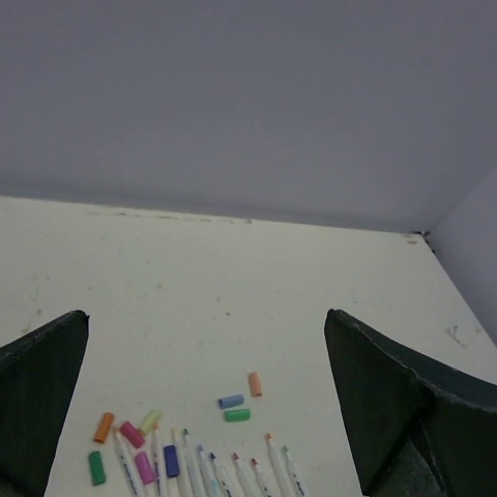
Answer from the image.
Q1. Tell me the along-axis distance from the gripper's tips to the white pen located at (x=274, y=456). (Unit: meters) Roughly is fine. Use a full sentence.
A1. The forward distance from the fingertips along the gripper's pointing direction to the white pen located at (x=274, y=456) is 0.06 m.

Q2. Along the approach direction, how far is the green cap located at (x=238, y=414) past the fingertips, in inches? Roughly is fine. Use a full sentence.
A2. In the pointing direction, the distance still to close between the jaws and the green cap located at (x=238, y=414) is 4 in.

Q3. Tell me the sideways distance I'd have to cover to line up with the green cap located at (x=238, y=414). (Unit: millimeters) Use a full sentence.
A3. To be in line with the green cap located at (x=238, y=414), the fingertips should slide 14 mm to the right.

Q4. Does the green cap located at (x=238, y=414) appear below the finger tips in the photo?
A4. Yes.

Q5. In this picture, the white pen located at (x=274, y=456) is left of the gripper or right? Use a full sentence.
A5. From the hand's current position, the white pen located at (x=274, y=456) is to the right.

